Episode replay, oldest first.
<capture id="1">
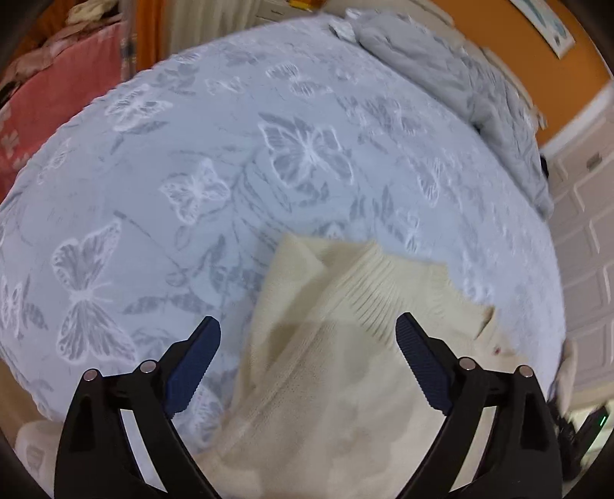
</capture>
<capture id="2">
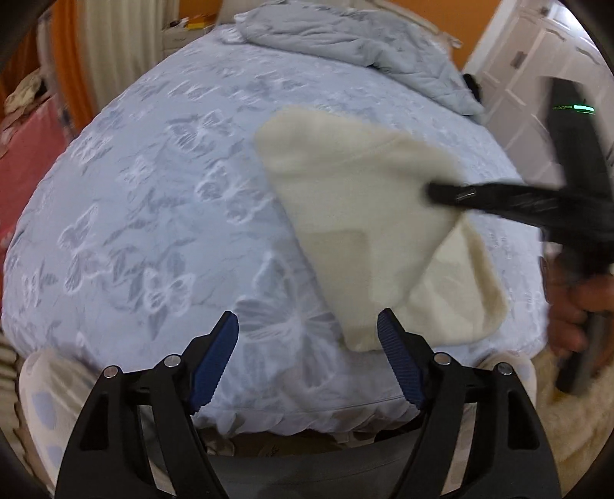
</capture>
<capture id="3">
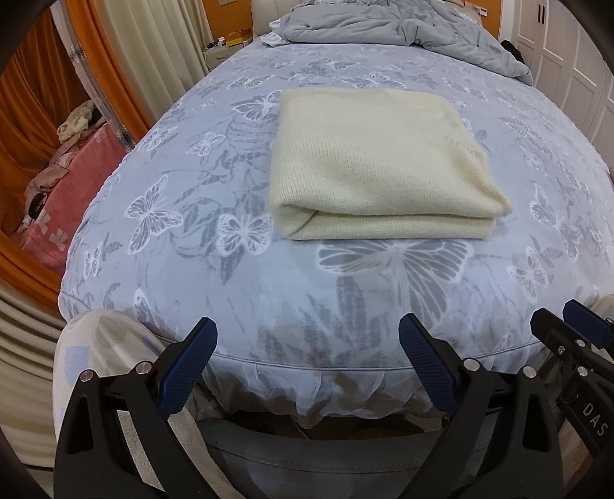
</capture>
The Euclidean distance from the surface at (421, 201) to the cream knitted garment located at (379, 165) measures 4.7 cm.
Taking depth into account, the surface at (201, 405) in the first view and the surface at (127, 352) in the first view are 7.4 cm apart.
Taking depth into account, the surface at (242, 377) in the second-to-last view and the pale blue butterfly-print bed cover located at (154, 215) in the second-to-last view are 23.9 cm apart.
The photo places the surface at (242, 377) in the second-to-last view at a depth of 21.9 cm.
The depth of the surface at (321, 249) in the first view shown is 21.5 cm.
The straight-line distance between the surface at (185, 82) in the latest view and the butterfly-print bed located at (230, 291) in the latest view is 186.6 cm.
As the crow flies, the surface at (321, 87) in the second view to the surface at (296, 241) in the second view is 55.0 cm.
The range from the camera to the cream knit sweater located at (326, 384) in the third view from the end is 16.1 cm.
